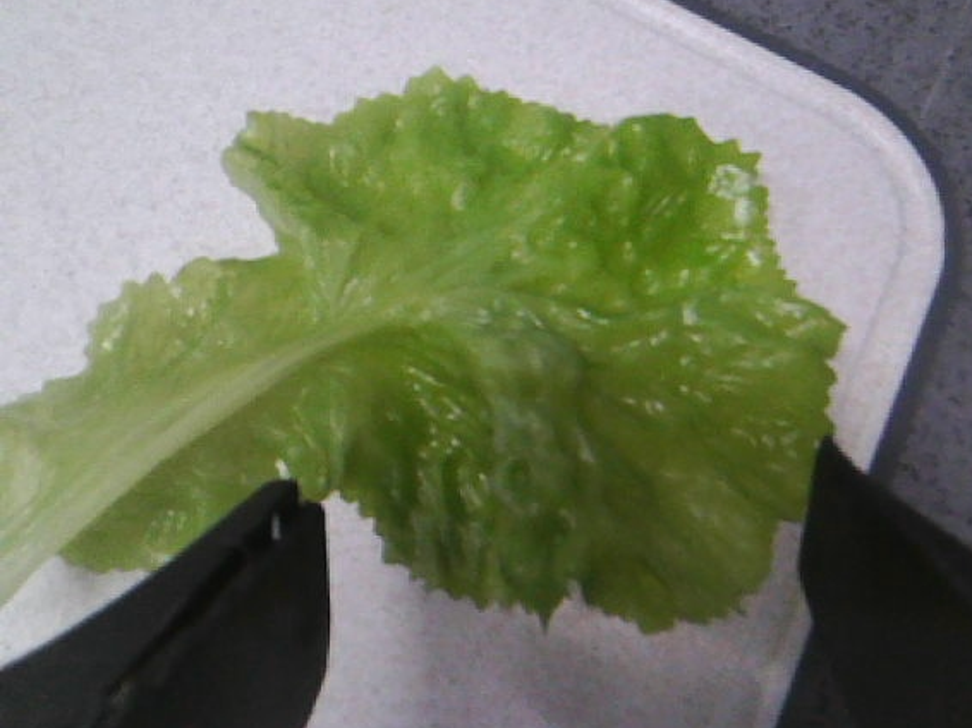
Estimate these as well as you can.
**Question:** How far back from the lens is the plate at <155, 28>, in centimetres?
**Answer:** Roughly 19.9 centimetres.

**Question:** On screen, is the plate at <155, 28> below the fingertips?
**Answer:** No.

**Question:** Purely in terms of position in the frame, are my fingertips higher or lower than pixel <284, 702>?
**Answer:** Higher.

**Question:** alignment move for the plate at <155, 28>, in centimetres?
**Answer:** Left: 9.4 centimetres and up: 6.1 centimetres.

